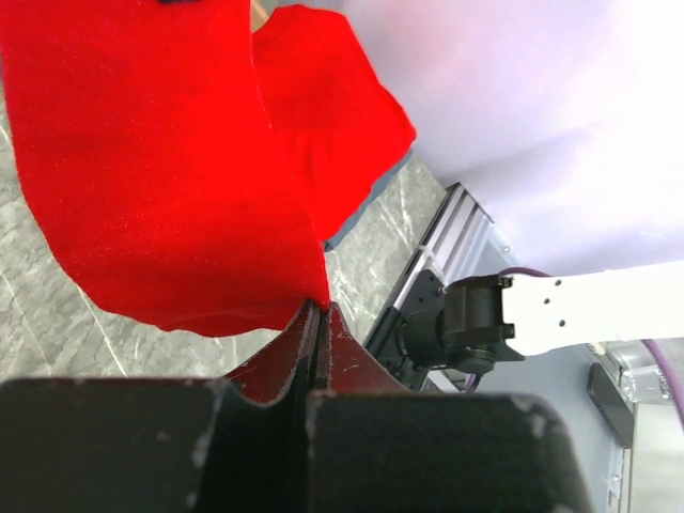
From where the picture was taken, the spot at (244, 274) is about one hundred forty-one millimetres away.
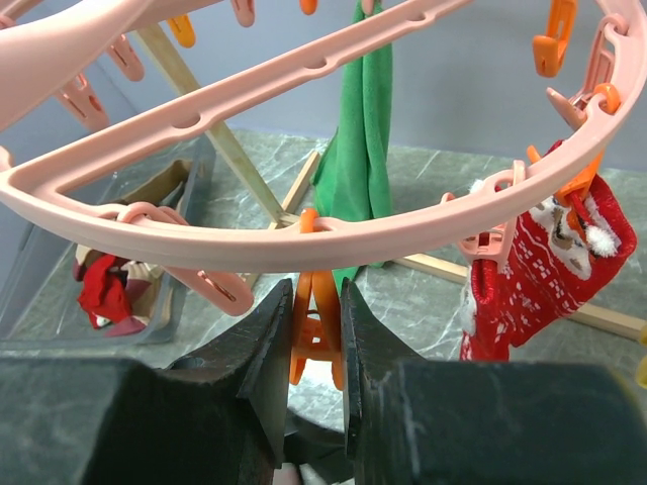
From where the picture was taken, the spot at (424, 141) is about six hundred forty-one millimetres away.
